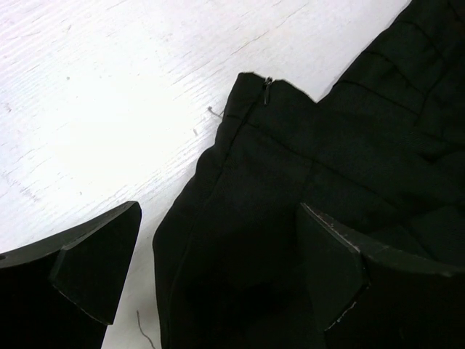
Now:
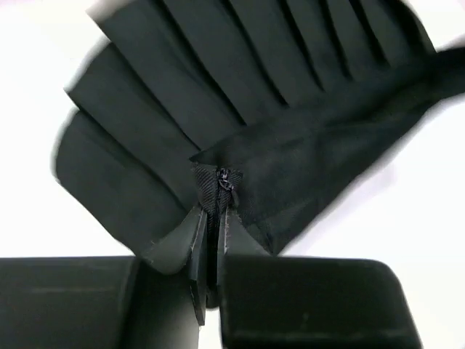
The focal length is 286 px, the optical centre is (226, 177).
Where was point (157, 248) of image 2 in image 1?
on the gripper
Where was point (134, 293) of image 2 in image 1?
on the gripper
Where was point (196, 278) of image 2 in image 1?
on the gripper
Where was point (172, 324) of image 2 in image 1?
on the gripper
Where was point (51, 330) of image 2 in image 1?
on the gripper
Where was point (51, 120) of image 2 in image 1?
out of view
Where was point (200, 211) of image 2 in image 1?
on the gripper
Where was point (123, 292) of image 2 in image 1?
on the gripper
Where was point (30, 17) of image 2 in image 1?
out of view
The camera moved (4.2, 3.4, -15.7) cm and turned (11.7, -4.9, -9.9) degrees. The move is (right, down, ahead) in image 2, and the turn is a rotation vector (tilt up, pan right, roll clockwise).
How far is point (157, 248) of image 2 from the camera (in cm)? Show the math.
Match in image 1: it moves with the camera, so can't triangulate
Depth by eye ≈ 8.7 cm
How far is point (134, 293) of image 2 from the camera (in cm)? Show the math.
Match in image 1: it moves with the camera, so can't triangulate
Depth by eye ≈ 4.1 cm
